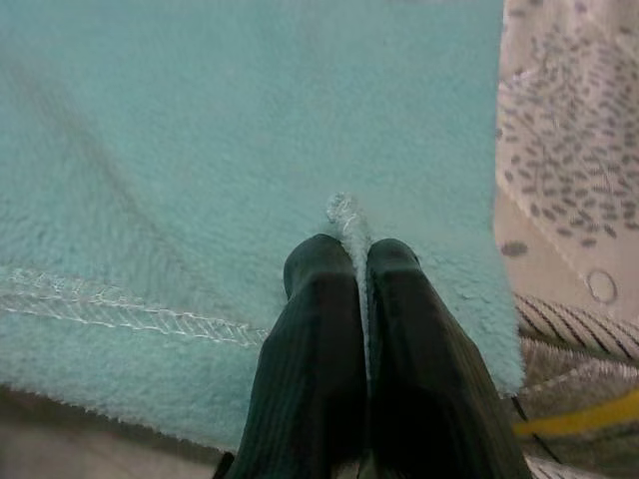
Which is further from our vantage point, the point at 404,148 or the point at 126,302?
the point at 404,148

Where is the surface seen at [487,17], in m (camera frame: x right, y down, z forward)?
(0.063, -0.081, 0.149)

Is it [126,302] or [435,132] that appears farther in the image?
[435,132]

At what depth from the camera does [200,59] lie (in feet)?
0.439

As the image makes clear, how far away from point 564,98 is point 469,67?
3.3 centimetres

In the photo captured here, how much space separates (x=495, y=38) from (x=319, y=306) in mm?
132

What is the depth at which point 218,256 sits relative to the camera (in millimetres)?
101

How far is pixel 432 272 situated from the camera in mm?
107

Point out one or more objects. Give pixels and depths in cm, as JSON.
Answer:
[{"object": "hem", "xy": [344, 212], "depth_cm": 10.2}]

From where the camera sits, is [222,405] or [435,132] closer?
[222,405]

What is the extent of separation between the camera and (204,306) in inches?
3.66

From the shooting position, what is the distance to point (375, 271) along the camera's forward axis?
7.9cm

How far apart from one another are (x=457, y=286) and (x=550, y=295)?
22 millimetres

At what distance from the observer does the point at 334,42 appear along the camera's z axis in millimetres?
141

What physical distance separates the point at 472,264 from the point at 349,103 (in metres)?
0.064

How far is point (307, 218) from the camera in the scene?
0.109 meters

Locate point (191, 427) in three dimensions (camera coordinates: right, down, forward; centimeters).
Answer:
(-2.6, 4.0, 8.4)

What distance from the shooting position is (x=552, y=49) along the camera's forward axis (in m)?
0.148
